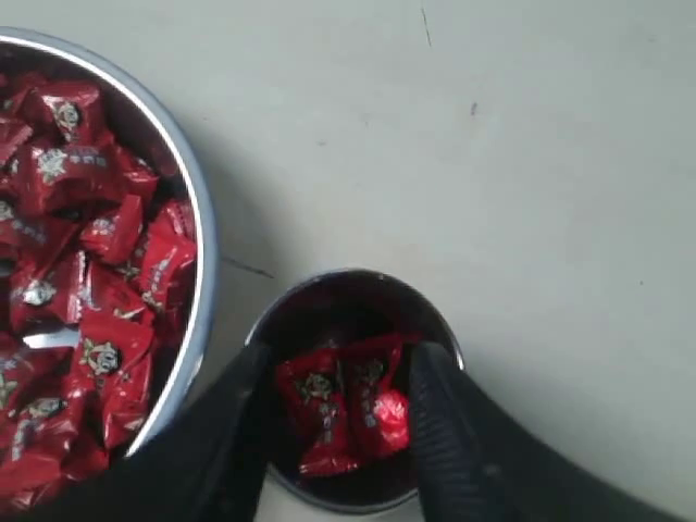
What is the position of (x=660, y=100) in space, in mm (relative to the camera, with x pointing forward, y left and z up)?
(290, -168, 74)

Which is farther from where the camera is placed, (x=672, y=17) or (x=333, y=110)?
(x=672, y=17)

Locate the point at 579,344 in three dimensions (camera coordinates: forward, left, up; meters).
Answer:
(0.239, -0.103, -0.047)

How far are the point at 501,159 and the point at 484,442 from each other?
0.702 ft

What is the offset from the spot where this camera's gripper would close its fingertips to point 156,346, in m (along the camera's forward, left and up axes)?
(0.087, 0.072, -0.010)

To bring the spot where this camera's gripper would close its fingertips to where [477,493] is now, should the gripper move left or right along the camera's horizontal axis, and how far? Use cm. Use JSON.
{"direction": "right", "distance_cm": 1.7}

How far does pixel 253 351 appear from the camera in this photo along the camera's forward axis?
0.357 ft

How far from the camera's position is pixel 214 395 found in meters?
0.09

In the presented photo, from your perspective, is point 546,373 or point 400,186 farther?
point 400,186

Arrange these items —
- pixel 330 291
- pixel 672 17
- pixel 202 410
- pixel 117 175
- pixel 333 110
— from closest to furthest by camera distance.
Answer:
1. pixel 202 410
2. pixel 330 291
3. pixel 117 175
4. pixel 333 110
5. pixel 672 17

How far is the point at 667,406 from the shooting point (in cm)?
23.1

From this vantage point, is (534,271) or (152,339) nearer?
(152,339)

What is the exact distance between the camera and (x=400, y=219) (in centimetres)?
25.7

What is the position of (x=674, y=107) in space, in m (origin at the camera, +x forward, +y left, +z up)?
(0.289, -0.175, 0.070)

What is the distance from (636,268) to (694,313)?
0.102 feet

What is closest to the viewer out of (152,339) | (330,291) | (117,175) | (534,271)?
(330,291)

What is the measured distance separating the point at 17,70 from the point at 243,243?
12.8 centimetres

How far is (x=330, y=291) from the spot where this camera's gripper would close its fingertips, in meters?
0.06

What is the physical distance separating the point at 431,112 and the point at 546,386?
144 mm

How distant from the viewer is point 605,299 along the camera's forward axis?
0.25m

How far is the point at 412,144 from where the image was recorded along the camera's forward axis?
0.27 metres

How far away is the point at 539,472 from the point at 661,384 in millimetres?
201

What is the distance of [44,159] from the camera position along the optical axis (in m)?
0.21

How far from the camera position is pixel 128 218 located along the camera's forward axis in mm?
222

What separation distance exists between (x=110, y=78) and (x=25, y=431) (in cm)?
14.3

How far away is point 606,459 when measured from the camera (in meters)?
0.22

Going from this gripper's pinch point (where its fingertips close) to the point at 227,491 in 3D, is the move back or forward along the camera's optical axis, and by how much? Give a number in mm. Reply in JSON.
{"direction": "back", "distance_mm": 45}
